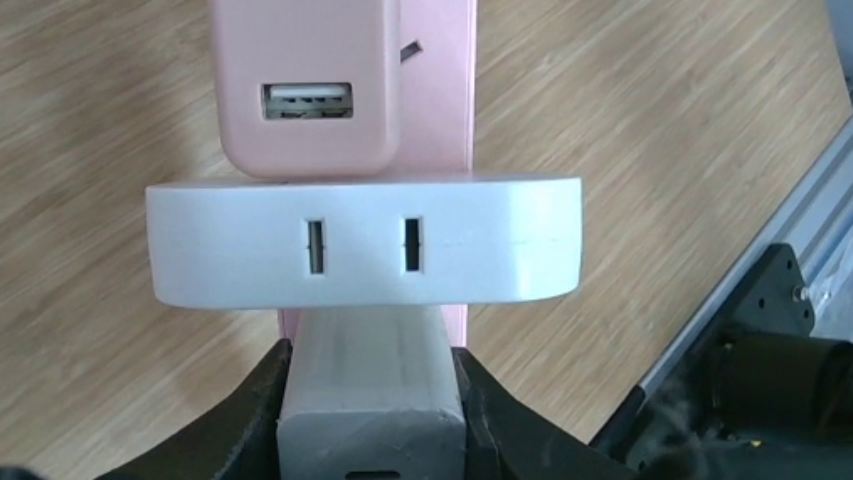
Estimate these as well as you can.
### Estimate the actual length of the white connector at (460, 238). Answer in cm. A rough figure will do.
6cm end to end.

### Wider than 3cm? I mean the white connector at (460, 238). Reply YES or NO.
NO

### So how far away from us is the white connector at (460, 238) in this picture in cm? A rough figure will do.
Somewhere near 9cm.

